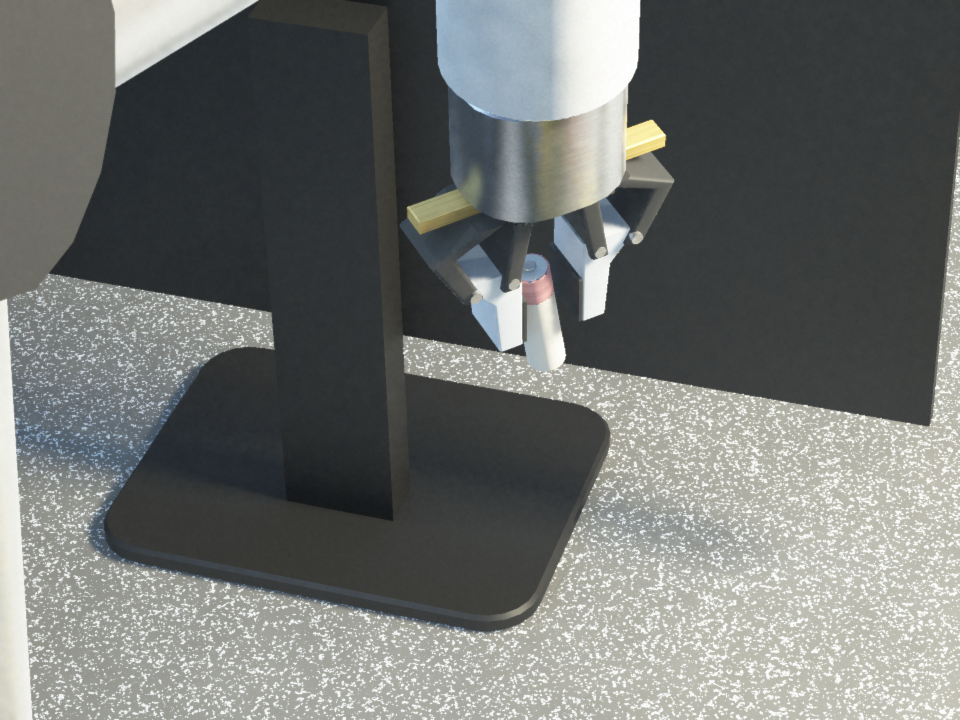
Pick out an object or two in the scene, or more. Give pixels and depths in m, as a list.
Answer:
- monitor [312, 237]: 1.262 m

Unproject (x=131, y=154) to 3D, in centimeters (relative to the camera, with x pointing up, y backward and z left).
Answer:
(9.6, -130.1, 16.2)

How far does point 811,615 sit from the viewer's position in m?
1.30

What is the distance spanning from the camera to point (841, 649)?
4.219 feet

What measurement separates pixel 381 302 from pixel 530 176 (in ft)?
1.12

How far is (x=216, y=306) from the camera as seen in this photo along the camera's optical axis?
1.51m

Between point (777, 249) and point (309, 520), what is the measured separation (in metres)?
0.28

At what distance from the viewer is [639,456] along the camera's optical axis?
1402mm

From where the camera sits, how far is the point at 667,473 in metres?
1.39

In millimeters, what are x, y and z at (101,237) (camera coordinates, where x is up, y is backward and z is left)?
(58, -1337, 181)

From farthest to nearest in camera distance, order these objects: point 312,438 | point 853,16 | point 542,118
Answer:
point 312,438 → point 853,16 → point 542,118

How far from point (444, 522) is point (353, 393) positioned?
8.5 cm

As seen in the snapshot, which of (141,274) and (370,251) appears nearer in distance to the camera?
(370,251)

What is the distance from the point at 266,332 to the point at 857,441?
32.0 centimetres

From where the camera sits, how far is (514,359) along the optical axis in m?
1.47

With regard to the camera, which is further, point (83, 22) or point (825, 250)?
point (825, 250)

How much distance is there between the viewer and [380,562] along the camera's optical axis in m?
1.33

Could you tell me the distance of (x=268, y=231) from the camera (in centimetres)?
126.8
